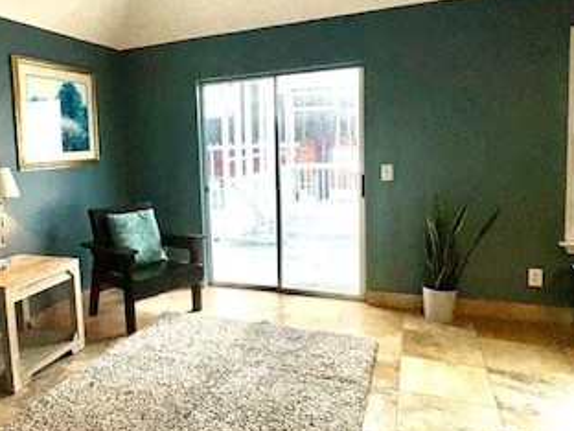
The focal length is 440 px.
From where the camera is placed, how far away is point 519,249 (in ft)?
11.8

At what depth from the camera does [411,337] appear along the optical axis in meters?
3.26

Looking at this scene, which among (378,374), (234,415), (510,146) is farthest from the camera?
(510,146)

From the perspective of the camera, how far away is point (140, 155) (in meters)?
4.13

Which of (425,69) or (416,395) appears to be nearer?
(416,395)

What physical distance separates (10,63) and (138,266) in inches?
69.4

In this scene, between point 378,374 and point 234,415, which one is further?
point 378,374

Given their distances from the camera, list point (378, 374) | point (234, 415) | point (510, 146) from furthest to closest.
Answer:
point (510, 146) → point (378, 374) → point (234, 415)

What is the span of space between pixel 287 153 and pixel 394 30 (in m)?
1.25

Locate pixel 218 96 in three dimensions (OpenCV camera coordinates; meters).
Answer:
(-0.69, -1.12, 3.96)

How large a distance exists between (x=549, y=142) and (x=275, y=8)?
217cm

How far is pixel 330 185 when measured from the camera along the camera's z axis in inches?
156

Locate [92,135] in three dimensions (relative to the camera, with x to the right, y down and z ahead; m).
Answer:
(-1.78, -0.73, 3.62)

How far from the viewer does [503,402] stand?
253cm

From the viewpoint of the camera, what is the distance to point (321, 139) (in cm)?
388

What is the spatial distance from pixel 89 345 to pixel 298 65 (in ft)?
8.93

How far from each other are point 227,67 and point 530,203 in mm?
2515

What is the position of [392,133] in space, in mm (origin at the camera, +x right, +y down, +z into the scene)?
(745, -657, 3654)

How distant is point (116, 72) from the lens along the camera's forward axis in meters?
3.95

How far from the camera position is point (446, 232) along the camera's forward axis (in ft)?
11.6

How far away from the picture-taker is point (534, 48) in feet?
11.1

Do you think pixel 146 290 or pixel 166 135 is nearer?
pixel 146 290

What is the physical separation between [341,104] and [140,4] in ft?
6.23
